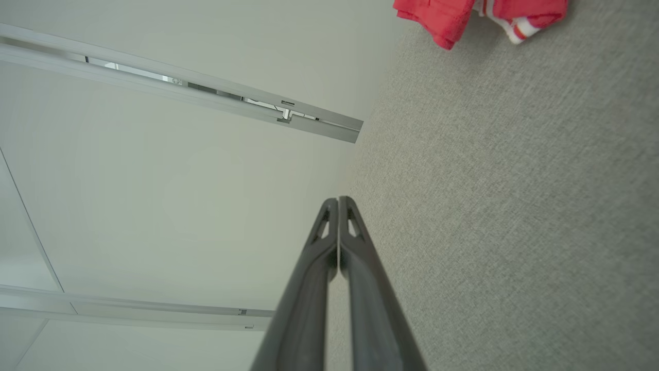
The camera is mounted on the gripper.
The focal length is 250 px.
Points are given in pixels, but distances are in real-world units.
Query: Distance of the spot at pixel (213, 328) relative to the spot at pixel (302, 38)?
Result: 130.5 cm
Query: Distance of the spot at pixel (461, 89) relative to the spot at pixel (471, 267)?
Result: 13.7 cm
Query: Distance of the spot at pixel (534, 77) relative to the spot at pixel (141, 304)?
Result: 147.6 cm
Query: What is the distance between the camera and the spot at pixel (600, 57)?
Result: 11.5 cm
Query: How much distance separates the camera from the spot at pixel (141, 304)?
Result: 110.0 cm
